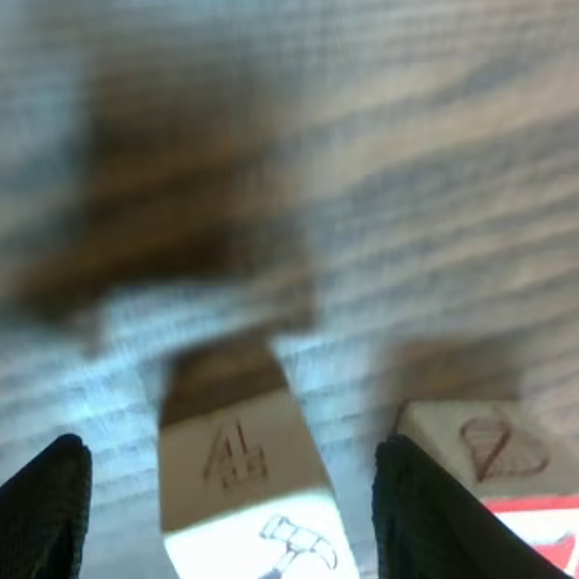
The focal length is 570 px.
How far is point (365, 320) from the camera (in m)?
0.118
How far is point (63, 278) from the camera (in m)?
0.107
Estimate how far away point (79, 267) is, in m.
0.106
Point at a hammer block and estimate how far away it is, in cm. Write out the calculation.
Position in the image: (252, 525)
Edges: (162, 530), (326, 480)
Span in pixels = √((326 − 162)² + (530 − 480)²) = 171 px
Real span ≈ 2.9 cm
Distance = focal length × real span / span in pixels = 570 × 2.9 / 171 = 9.7 cm
